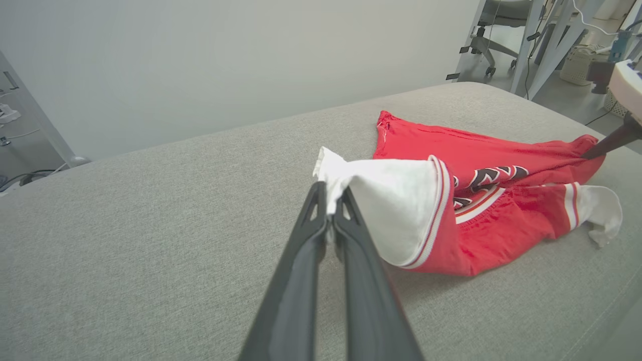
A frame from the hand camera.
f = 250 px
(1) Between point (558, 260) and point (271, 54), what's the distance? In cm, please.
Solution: 64.6 cm
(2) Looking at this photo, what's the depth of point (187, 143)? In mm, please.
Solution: 411 mm
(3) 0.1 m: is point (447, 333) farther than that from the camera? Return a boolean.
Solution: true
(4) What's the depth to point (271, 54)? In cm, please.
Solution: 60.1 cm
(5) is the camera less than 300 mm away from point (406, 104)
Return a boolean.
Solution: false
